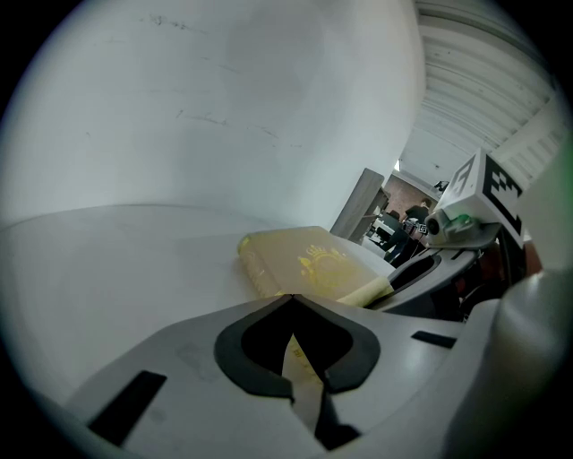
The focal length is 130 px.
Is distance camera to point (251, 278) smaller than 7 centimeters?
A) Yes
B) No
B)
depth of point (288, 185)
A) 70.4 centimeters
B) 121.2 centimeters
C) 40.8 centimeters
C)
Work out how far point (209, 218) is from point (175, 296).
A) 59.2 centimeters
B) 30.1 centimeters
C) 7.8 centimeters
D) 15.3 centimeters
D)
